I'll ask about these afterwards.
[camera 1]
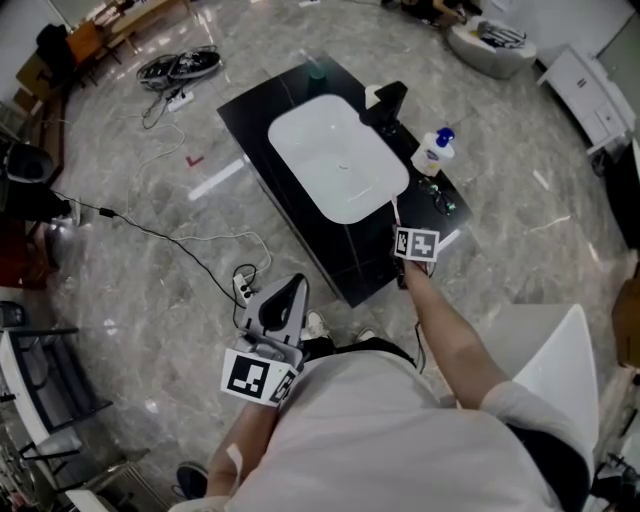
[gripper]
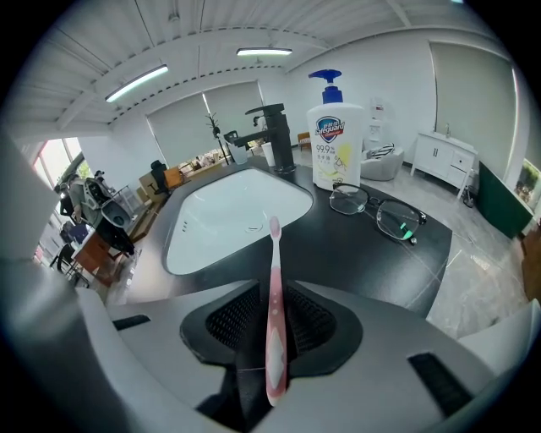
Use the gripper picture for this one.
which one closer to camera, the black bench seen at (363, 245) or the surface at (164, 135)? black bench seen at (363, 245)
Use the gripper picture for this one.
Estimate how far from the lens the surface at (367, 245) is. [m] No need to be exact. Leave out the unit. 0.13
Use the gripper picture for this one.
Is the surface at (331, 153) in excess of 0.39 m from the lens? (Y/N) N
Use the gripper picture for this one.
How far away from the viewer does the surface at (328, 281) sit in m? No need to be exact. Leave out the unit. 0.12
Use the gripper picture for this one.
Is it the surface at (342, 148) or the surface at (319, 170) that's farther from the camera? surface at (319, 170)
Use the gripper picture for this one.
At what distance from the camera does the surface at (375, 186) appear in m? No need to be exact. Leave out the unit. 1.49
